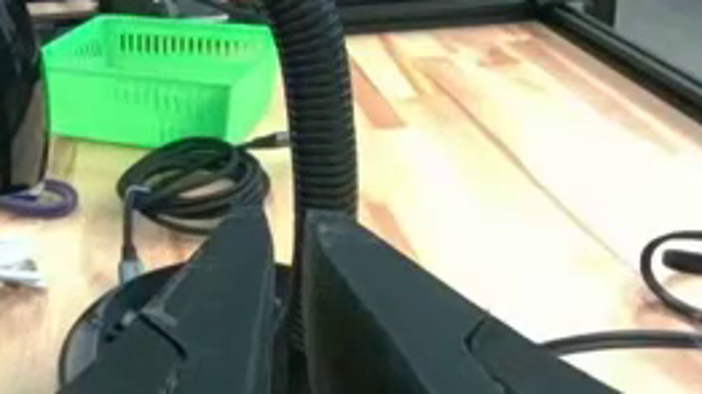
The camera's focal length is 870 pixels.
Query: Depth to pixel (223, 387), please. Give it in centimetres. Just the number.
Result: 6.5
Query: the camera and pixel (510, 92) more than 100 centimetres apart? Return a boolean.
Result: false
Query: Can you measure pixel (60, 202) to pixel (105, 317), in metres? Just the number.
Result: 0.165
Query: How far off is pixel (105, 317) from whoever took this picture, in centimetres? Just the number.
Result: 34.3
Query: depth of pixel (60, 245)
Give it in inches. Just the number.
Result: 17.7
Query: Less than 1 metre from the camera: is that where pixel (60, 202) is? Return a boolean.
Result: true
